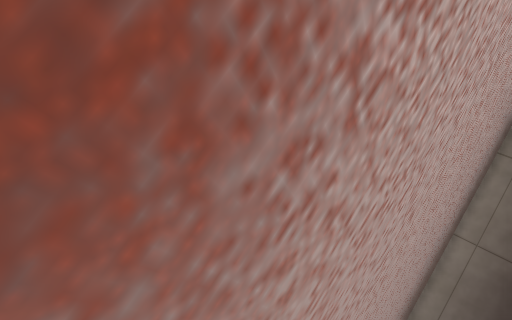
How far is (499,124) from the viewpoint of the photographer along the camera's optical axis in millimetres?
1003

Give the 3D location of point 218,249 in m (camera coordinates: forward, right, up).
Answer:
(0.120, -0.012, -0.028)

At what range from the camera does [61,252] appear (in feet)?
0.241

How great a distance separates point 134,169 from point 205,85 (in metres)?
0.024

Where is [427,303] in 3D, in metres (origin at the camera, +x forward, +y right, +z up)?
(1.617, 0.728, -0.609)

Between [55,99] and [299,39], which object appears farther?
[299,39]

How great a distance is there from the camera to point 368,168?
0.703ft

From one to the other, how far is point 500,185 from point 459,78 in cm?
169.8

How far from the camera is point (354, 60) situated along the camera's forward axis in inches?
5.55

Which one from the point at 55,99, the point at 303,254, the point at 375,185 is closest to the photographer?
the point at 55,99

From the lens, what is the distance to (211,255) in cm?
11.8

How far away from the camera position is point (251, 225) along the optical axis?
0.430 feet

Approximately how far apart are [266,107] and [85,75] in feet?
0.181

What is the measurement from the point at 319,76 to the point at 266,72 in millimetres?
30

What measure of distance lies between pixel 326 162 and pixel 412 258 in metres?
0.566

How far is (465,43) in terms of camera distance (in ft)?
0.907

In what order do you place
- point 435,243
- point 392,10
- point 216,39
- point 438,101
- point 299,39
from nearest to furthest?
point 216,39, point 299,39, point 392,10, point 438,101, point 435,243

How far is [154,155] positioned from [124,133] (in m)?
0.010

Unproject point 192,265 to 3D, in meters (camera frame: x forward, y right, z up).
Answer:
(0.112, -0.019, -0.031)

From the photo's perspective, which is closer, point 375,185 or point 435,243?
point 375,185

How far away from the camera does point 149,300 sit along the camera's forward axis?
103mm

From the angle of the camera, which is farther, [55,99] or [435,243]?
[435,243]

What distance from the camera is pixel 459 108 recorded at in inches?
14.87
